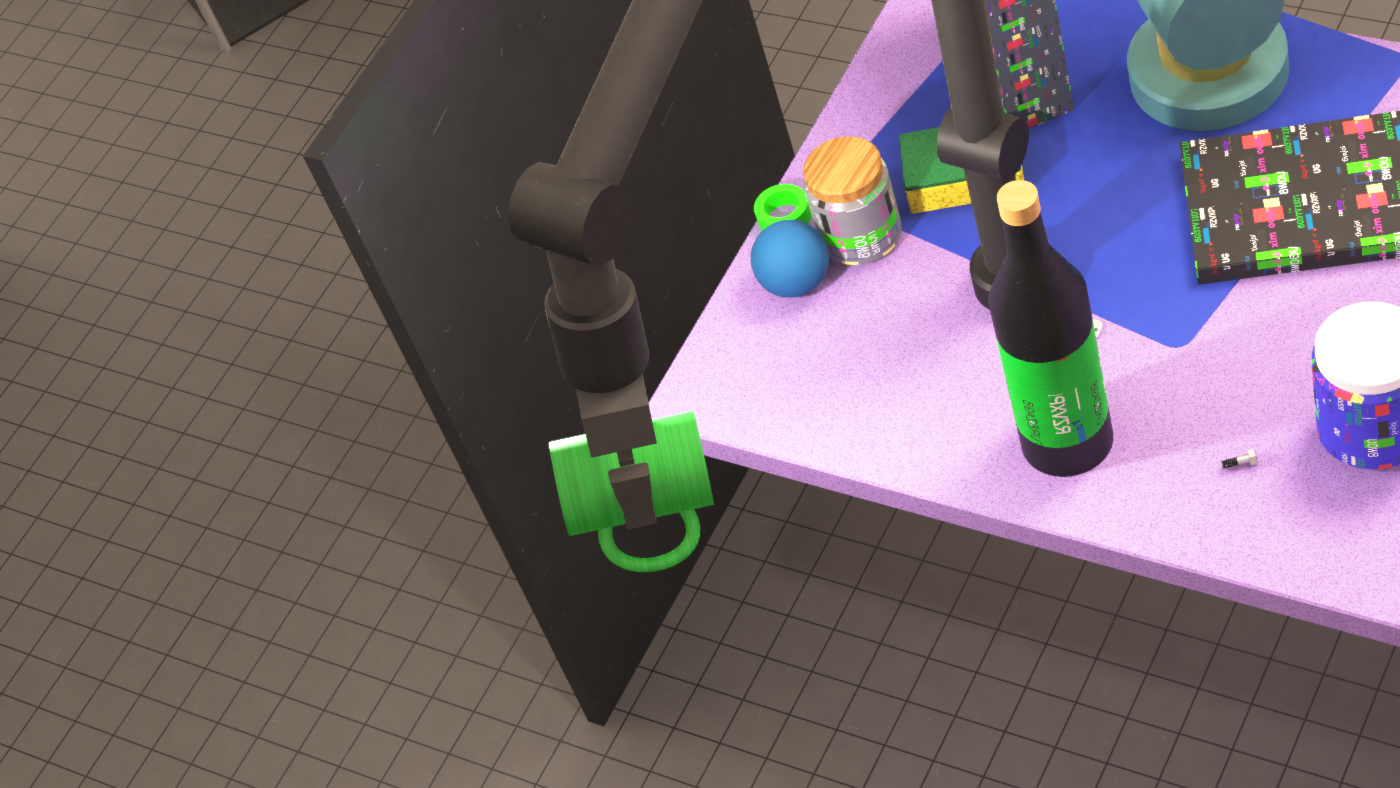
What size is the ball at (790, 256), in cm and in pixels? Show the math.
True size ≈ 6.8 cm
Opposite edges: (790, 219), (790, 297)
Size in the image = 297 - 219 = 78 px
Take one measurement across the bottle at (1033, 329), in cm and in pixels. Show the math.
True size ≈ 7.5 cm
Opposite edges: (996, 337), (1092, 319)
Size in the image = sqrt((1092 - 996)^2 + (337 - 319)^2) = 98 px
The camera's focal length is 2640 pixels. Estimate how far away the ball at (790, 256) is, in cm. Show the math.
Depth = focal length * true size / size in the image = 2640 * 6.8 / 78 = 230.2 cm
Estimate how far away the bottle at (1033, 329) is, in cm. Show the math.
Depth = focal length * true size / size in the image = 2640 * 7.5 / 98 = 202.0 cm
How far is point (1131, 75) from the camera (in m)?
2.36
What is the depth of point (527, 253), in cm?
248.3
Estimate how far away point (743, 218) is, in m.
2.86
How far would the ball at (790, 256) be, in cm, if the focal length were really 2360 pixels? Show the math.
Depth = focal length * true size / size in the image = 2360 * 6.8 / 78 = 205.7 cm
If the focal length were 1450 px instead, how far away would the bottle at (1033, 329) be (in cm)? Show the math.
Depth = focal length * true size / size in the image = 1450 * 7.5 / 98 = 111.0 cm
